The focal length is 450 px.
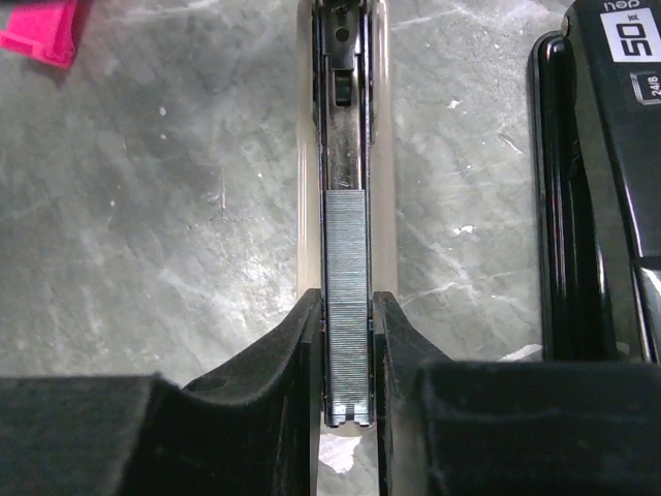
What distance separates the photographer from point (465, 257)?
159 millimetres

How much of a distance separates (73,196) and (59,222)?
1.3 centimetres

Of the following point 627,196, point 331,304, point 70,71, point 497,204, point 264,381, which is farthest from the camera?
point 70,71

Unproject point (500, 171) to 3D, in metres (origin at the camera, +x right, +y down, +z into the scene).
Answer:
(0.062, -0.028, 0.158)

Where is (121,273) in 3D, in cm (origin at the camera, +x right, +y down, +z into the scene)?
(-8.7, 1.1, 19.5)

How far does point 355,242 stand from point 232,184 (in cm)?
7.6

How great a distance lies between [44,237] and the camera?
0.206 metres

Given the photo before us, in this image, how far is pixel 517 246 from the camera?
0.154 metres

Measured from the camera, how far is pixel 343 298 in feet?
0.420

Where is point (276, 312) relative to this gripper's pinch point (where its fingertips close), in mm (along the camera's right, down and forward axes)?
(-28, 7, 27)

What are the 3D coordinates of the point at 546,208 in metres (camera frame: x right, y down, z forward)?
(0.074, -0.014, 0.147)

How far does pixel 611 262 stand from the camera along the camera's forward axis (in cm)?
10.5

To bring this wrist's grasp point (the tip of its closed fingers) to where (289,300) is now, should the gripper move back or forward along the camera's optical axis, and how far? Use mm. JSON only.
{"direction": "forward", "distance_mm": 26}

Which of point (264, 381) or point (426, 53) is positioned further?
point (426, 53)

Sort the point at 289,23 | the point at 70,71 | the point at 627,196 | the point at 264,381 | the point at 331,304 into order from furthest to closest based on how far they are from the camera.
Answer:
the point at 70,71
the point at 289,23
the point at 331,304
the point at 627,196
the point at 264,381

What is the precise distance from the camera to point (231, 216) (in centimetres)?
18.4

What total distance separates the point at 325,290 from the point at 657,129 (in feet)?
0.314

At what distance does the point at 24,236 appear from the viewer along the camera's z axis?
20.9 cm

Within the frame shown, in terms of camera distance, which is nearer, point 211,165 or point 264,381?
point 264,381

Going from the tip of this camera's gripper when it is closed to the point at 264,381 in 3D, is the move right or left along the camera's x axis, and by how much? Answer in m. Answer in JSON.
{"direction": "left", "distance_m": 0.019}

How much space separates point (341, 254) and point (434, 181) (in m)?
0.056

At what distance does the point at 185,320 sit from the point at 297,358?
10.9 centimetres

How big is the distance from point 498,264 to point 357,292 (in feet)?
0.195

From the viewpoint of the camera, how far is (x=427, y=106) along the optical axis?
0.545 feet

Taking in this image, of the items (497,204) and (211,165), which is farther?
(211,165)

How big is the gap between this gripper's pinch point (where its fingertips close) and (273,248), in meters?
0.045

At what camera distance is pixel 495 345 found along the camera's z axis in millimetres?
154
